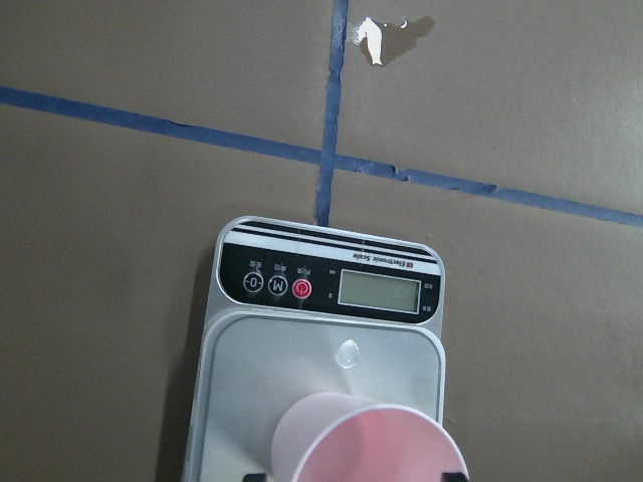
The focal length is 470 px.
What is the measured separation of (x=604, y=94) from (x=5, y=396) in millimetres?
477

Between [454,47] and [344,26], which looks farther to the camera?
[454,47]

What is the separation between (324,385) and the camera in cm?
26.2

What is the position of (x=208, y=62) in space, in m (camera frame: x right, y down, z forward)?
(-0.073, -0.116, 0.300)

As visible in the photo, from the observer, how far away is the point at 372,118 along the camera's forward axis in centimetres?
32.8

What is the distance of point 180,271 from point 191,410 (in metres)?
0.082

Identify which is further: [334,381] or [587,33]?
[587,33]

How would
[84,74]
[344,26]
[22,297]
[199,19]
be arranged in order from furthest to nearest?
[344,26], [199,19], [84,74], [22,297]

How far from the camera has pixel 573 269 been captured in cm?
36.3

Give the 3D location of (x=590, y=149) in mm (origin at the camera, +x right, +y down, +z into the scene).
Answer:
(218, -77, 380)

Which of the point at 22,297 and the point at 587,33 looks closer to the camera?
the point at 22,297

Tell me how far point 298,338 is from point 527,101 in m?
0.262

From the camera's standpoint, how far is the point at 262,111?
0.307m

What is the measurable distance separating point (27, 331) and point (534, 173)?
359 millimetres

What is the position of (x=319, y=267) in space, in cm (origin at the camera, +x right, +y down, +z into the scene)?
(-0.1, 1.4, 28.4)

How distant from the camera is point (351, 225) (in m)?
0.316

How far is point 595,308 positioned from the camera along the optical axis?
0.365 metres

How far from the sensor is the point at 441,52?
1.144ft

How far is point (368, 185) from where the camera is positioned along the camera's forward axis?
322 mm

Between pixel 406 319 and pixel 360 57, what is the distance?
185 millimetres

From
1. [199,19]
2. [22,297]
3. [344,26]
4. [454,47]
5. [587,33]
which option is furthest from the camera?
[587,33]

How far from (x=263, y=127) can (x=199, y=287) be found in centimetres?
11.2

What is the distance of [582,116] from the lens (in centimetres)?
38.0
